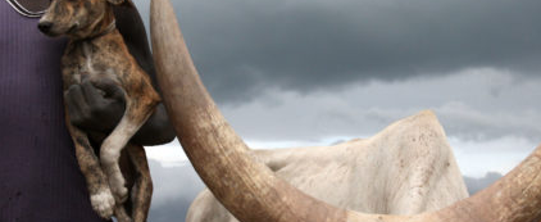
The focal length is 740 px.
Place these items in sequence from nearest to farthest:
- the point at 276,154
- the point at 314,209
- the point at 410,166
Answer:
the point at 314,209 < the point at 410,166 < the point at 276,154

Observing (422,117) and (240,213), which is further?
(422,117)

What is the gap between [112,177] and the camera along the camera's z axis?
10.3ft

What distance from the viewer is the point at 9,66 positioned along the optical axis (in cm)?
336

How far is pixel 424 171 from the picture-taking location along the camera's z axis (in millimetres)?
3556

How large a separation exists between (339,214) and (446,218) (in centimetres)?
43

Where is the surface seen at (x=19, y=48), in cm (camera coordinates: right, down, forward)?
(-115, -29, 337)

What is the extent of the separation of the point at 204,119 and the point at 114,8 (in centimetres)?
86

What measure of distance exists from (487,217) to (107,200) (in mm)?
1579

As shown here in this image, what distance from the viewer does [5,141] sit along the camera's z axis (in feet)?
10.9

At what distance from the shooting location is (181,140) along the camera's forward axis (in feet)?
10.1

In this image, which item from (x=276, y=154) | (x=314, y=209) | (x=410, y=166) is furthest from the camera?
(x=276, y=154)

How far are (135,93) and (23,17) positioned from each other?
0.71 meters

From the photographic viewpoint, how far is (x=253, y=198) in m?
2.98

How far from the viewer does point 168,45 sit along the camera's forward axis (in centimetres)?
308

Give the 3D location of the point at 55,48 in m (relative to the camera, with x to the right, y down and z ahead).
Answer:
(-0.99, -0.29, 3.38)

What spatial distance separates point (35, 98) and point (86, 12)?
52 cm

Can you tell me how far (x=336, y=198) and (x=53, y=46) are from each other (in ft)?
6.09

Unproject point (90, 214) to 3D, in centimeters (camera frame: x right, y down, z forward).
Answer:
(-82, 48, 337)

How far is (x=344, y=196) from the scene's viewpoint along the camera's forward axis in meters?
4.25

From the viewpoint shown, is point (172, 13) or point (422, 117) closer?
point (172, 13)

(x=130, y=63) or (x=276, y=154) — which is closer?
(x=130, y=63)

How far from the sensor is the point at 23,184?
130 inches
